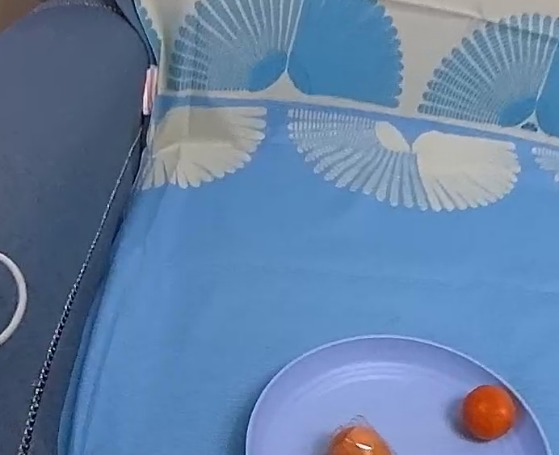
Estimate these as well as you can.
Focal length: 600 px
Between the spot at pixel [401, 283] and the spot at pixel [276, 133], how much farther out is the latter in cm? Just the number. Answer: 17.6
how far away is the spot at pixel [207, 174] from the camera in this shot
Give it in cm. Just the number. Answer: 65.4
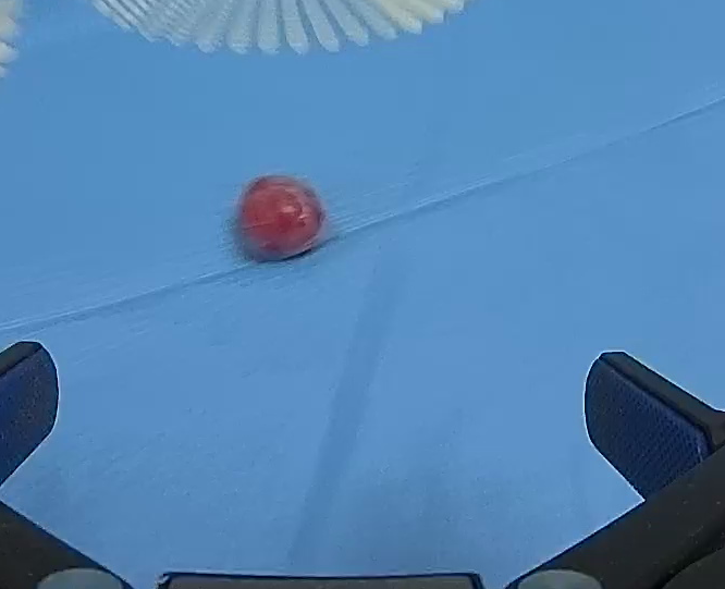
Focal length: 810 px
Between the spot at pixel [194, 475] and the spot at pixel [83, 257], how much farther out is the latter in cm? Just the number. Answer: 5.9
how far away is the spot at pixel [275, 413] from the camera in this shot
Give it in cm. Just the number. Answer: 26.0
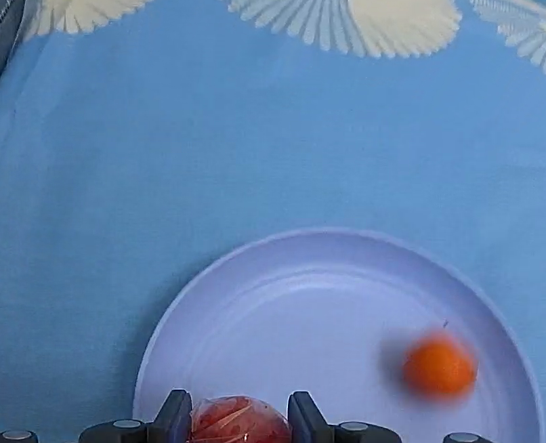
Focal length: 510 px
Between the spot at pixel [9, 200] and the spot at pixel [354, 36], how much farther out is the latter in cm? Just the number. Answer: 16.4
how far away is the spot at pixel [171, 432] from the camera in this shot
Give it in cm. Just the number. Answer: 10.4
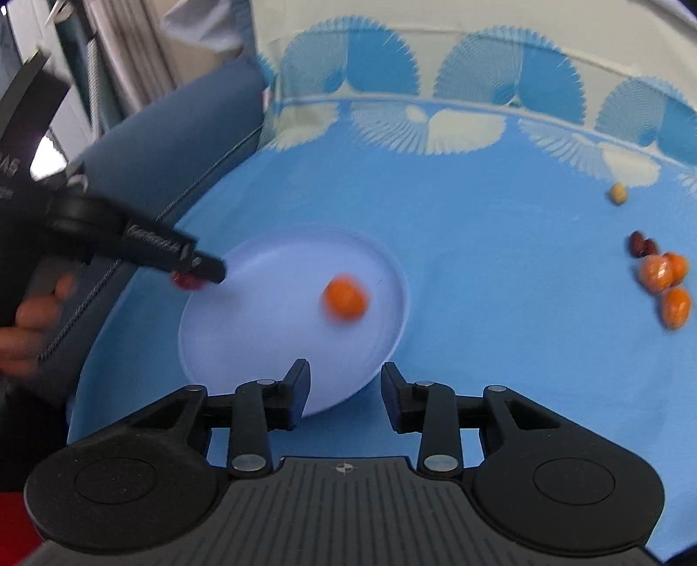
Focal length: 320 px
Between the spot at pixel [99, 394] and the spot at pixel [536, 52], how much farther out is the latter in cm? Just the number. Answer: 11.4
how far away is the spot at pixel [218, 72] from the camera in this shot
Give it in cm. Just the number. Answer: 51.1
